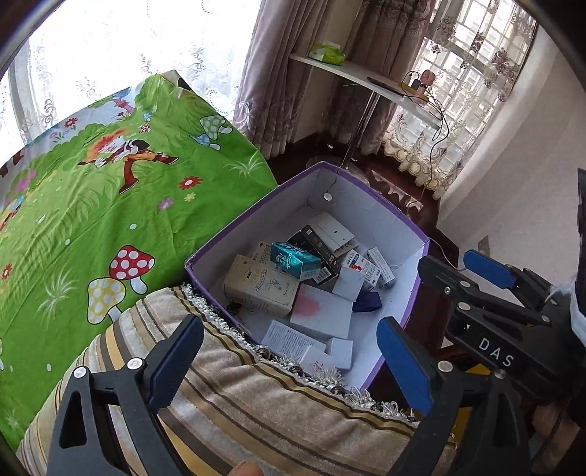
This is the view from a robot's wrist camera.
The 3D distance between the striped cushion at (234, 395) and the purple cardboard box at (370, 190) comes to 369 millimeters.
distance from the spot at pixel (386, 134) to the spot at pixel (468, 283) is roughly 1680 millimeters
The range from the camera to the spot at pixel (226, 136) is 346 millimeters.
